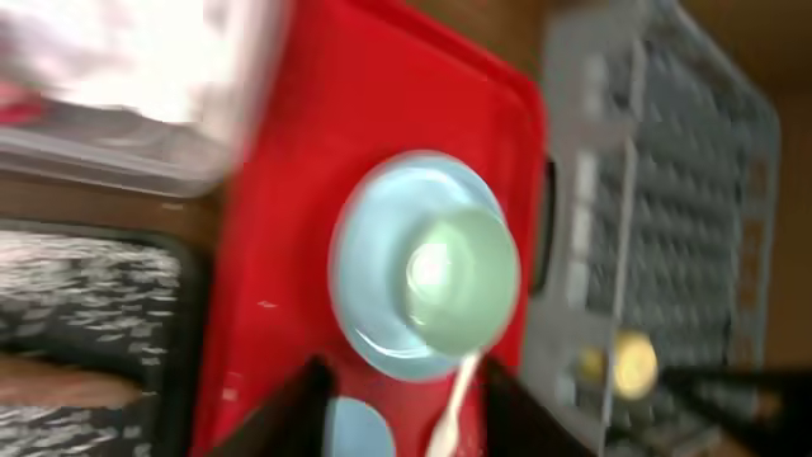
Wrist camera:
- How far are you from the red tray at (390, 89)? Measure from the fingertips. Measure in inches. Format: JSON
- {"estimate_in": 11}
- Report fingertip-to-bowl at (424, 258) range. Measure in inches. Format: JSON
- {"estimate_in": 10}
